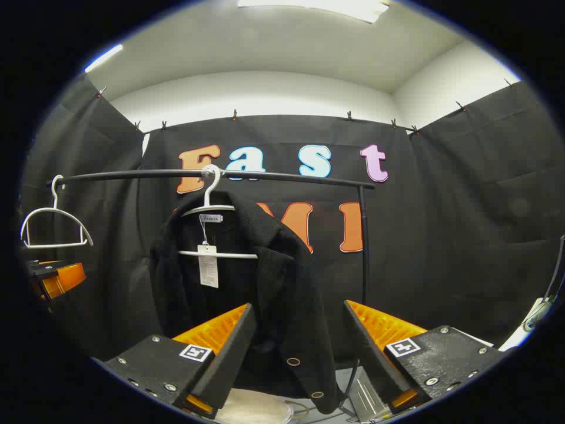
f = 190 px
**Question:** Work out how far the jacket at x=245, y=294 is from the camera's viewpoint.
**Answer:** about 31.9 cm

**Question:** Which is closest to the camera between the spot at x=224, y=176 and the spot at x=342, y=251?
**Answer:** the spot at x=224, y=176

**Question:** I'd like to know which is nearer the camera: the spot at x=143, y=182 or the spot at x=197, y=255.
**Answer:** the spot at x=197, y=255

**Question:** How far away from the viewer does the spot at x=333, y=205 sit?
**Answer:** about 109.6 cm

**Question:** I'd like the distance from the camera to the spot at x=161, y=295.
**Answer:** about 32.2 cm

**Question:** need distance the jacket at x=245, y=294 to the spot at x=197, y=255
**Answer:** about 14.0 cm

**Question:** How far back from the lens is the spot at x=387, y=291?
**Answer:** about 100.9 cm

